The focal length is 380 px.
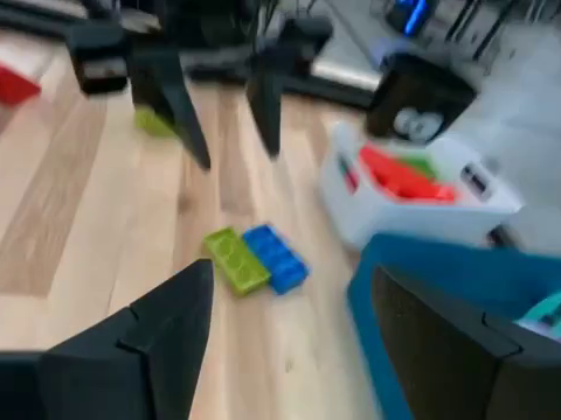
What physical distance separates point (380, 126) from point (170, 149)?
0.33m

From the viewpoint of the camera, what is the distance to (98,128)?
41.4 cm

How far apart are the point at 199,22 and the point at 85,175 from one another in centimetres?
19.8

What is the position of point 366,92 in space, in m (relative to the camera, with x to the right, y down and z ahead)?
(0.153, -0.211, 0.695)

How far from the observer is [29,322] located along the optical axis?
249 mm

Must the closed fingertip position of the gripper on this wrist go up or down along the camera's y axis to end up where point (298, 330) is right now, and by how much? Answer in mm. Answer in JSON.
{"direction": "down", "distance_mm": 82}

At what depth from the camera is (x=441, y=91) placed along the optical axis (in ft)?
1.71

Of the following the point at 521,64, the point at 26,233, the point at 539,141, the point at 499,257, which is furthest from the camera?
the point at 521,64

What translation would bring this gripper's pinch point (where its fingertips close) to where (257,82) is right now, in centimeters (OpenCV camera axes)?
(-2.1, -11.1, 16.5)

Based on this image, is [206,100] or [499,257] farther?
[206,100]

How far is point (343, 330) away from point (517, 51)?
20.667 feet

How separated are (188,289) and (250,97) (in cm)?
23.4

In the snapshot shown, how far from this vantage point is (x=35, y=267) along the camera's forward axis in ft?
0.91

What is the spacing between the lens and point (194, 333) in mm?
84

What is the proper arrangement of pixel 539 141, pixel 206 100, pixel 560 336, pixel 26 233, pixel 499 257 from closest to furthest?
pixel 26 233 < pixel 560 336 < pixel 499 257 < pixel 206 100 < pixel 539 141

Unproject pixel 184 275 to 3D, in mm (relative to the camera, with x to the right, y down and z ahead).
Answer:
(-24, 16, 92)

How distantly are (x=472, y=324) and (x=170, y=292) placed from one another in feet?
0.20

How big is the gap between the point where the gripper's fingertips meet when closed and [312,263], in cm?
27.4

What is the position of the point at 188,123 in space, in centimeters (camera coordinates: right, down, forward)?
(-5.9, -5.6, 24.3)

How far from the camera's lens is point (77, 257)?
296mm

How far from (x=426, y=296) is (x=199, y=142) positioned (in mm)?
192

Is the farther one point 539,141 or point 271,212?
point 539,141

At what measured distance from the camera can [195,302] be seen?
0.275ft

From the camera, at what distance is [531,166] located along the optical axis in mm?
3140

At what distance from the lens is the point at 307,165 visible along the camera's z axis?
19.71 inches

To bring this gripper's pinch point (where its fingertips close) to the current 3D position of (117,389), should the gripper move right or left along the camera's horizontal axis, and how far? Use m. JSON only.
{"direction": "left", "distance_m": 0.025}

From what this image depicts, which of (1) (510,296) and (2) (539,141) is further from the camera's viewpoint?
(2) (539,141)
